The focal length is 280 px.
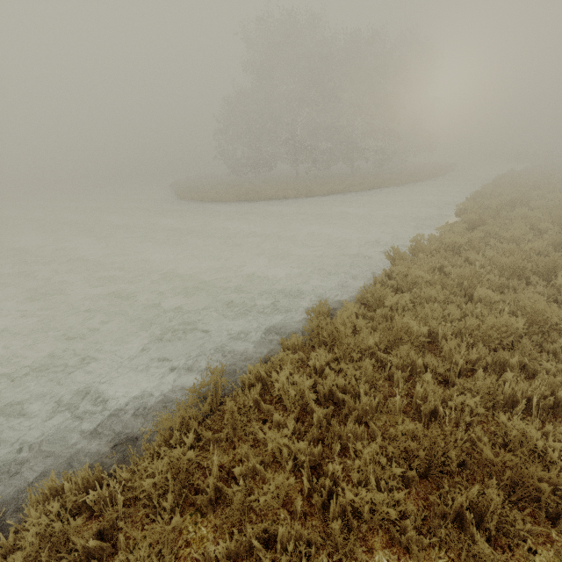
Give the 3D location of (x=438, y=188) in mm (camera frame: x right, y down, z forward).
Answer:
(13559, -7969, 24172)

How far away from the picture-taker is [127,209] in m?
24.1

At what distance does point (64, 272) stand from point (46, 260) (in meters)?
2.54

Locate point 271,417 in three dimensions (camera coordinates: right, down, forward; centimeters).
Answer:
(-12, 180, 370)

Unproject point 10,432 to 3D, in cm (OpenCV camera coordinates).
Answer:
(-387, 217, 403)

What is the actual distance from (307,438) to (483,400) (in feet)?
7.49

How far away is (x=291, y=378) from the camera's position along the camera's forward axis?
3.66m

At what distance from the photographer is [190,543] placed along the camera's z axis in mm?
2568

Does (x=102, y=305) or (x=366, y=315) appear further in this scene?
(x=102, y=305)

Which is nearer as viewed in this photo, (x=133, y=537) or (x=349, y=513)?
(x=349, y=513)

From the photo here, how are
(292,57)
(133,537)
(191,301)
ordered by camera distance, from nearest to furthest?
(133,537), (191,301), (292,57)

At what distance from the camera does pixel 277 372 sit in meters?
4.11

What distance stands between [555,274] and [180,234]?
14642mm

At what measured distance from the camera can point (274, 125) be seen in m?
35.0

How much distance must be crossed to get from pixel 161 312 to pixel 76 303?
2906 mm

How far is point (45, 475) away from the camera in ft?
10.9

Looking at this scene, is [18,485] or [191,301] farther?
[191,301]

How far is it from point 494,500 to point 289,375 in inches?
92.0

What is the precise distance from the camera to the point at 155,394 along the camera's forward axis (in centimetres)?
445

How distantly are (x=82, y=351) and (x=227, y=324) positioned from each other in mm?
3037

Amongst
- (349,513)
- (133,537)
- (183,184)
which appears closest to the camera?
(349,513)

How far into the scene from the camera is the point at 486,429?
3.41 m

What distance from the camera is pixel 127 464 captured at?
3.31 meters
